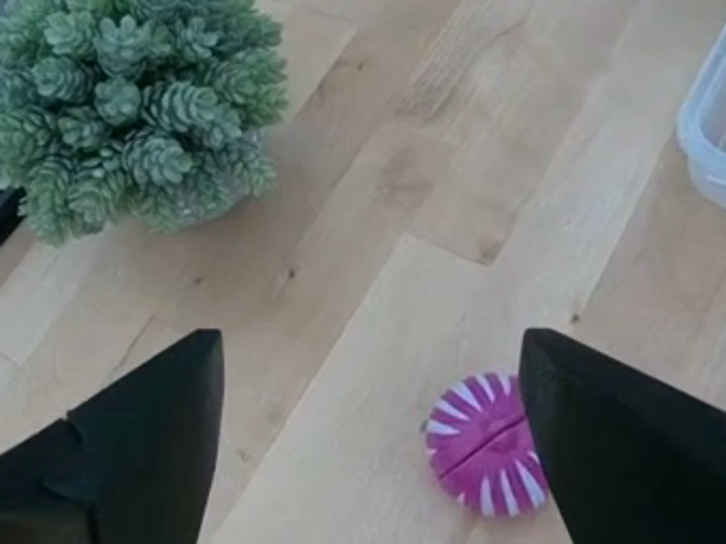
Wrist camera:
A string stretched from the spot at pixel column 227, row 133 to the spot at pixel column 466, row 376 would measure 150 mm.
From the camera's viewpoint, the closer of the spot at pixel column 470, row 52 and the spot at pixel column 227, row 133 is the spot at pixel column 227, row 133.
A string stretched from the spot at pixel column 511, row 525 to the bushy green plant @ column 118, row 82 would measure 237 mm.
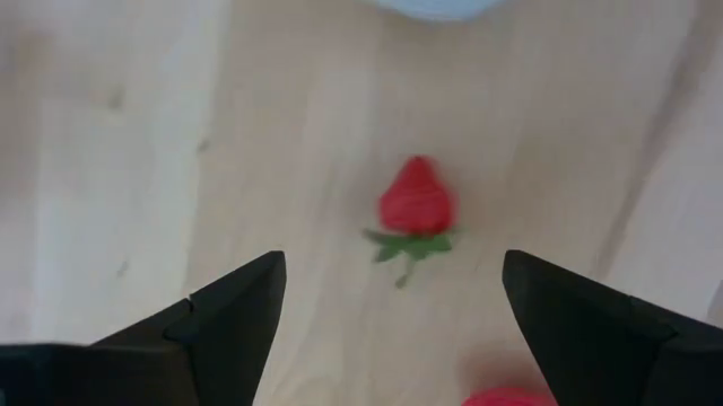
A string stretched from the small strawberry @ column 417, row 203 to the spot at pixel column 305, row 272 would measure 65 mm.
From the camera's viewpoint, the closer of the spot at pixel column 526, row 85 and the spot at pixel column 305, row 272 is the spot at pixel column 526, row 85.
A string stretched from the spot at pixel column 526, row 85 to the spot at pixel column 148, row 331 would measure 153 mm.
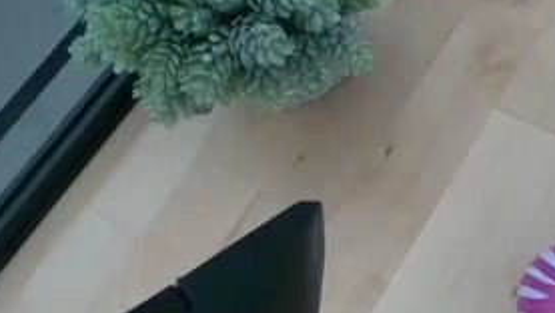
A string stretched from the spot at pixel column 491, row 205 to the spot at pixel column 321, row 69 would measure 108 mm.
From the camera's viewpoint, the closer of the spot at pixel column 469, row 33 and the spot at pixel column 321, row 69 is the spot at pixel column 321, row 69.
A string stretched from the spot at pixel column 469, row 33 to the spot at pixel column 269, row 59 would measure 142 mm.
